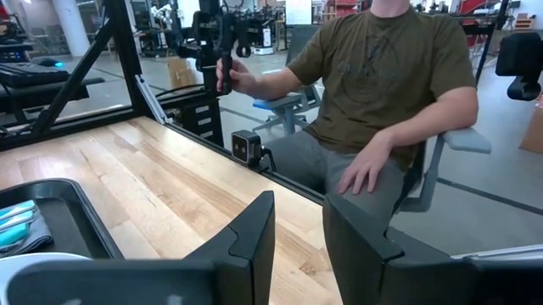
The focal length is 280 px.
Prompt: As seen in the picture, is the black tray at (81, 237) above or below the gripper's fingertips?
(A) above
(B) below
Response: B

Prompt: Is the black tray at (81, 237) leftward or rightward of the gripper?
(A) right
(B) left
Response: B

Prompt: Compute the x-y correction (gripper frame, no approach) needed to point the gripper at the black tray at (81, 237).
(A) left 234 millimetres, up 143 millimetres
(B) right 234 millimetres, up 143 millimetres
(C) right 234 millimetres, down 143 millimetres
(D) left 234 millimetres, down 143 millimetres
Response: D

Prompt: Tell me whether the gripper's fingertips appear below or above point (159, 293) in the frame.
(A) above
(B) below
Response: A

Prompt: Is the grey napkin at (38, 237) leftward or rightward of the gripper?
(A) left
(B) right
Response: A

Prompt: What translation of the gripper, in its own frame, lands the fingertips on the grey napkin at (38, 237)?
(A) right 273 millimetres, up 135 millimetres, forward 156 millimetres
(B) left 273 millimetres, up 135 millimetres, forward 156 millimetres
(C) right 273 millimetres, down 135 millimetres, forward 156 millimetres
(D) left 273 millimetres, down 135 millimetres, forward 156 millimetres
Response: D

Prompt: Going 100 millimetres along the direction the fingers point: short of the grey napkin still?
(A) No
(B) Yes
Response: B

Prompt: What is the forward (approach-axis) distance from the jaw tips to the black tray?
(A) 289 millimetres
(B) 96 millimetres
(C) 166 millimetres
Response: C

